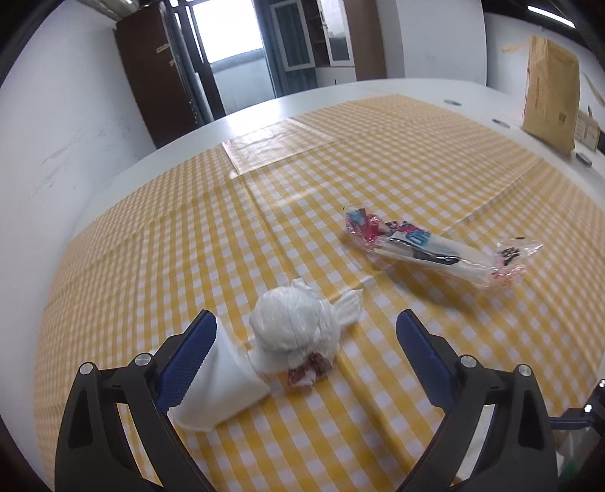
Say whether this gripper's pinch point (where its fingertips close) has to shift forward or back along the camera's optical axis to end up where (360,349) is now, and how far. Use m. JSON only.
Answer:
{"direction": "forward", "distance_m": 0.025}

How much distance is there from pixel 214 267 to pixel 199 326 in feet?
0.502

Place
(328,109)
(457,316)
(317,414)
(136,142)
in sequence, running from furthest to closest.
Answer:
(136,142) → (328,109) → (457,316) → (317,414)

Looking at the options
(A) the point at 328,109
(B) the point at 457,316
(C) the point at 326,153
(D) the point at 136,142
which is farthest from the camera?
(D) the point at 136,142

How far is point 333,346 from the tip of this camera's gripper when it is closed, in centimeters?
3.0

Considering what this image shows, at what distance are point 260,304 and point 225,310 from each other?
8.6 cm

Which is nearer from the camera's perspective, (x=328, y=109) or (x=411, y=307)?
(x=411, y=307)

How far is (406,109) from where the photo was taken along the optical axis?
1.626 feet

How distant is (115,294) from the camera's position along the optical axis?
238 mm

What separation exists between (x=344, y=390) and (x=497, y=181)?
34.9 centimetres

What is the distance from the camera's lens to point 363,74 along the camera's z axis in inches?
69.88

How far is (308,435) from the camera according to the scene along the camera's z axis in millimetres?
119

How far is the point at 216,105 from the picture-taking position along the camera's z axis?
251.7 centimetres

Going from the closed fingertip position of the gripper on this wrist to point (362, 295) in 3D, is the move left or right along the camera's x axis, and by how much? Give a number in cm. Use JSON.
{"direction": "right", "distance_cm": 4.7}

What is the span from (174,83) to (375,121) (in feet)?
6.450

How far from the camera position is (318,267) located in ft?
0.697

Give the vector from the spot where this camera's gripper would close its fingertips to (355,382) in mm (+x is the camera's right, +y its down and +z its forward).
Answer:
(34, 56, 9)

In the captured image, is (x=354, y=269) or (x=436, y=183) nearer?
(x=354, y=269)

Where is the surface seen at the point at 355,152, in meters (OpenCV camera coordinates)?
(0.081, -0.162, 0.352)

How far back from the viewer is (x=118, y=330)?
199mm

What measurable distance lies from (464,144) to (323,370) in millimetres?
451

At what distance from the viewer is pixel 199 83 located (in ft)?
7.147

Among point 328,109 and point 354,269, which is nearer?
point 354,269

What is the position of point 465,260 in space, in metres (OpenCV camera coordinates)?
(0.124, 0.007, 0.149)

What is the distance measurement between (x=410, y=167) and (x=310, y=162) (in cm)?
15.4

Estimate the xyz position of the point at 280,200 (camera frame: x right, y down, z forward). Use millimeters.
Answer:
(-33, -65, 295)

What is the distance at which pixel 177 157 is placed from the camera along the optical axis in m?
0.543
